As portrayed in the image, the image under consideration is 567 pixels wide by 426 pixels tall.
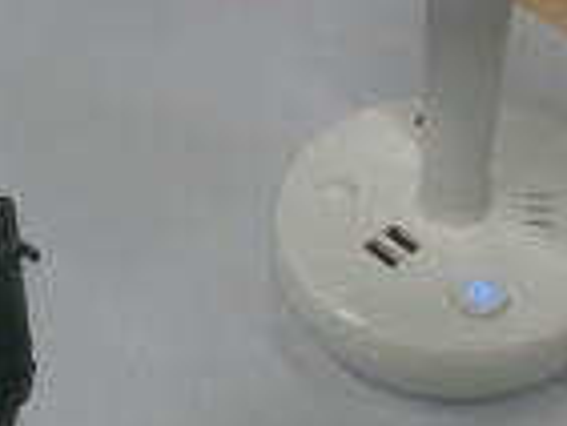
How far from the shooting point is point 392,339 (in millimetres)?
245

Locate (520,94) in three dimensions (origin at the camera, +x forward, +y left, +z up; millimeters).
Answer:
(361, -101, 50)

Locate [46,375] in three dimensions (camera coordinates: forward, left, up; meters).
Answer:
(0.282, 0.073, -0.051)

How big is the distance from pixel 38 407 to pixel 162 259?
0.066 m

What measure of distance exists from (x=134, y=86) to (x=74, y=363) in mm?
143

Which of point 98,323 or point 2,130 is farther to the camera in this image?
point 2,130

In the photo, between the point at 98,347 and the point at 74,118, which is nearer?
the point at 98,347

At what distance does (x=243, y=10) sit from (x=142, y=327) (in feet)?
0.617

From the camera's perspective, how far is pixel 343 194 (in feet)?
0.934

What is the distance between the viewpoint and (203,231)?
32.0 centimetres

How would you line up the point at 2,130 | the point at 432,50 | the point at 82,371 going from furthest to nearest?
the point at 2,130 → the point at 82,371 → the point at 432,50

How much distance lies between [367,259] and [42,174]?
148 millimetres

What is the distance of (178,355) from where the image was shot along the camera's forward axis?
0.283 metres

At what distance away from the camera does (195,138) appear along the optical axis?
14.04 inches

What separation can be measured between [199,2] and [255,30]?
0.039 meters

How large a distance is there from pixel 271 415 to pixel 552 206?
0.357 ft

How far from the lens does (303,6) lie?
421mm

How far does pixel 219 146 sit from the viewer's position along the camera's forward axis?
13.89 inches

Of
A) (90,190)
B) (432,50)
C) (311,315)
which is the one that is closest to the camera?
(432,50)

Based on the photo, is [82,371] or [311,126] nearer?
[82,371]

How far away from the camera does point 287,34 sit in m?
0.403

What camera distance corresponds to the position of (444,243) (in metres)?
0.266

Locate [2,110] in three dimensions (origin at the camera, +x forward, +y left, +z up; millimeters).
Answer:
(380, 118, 44)
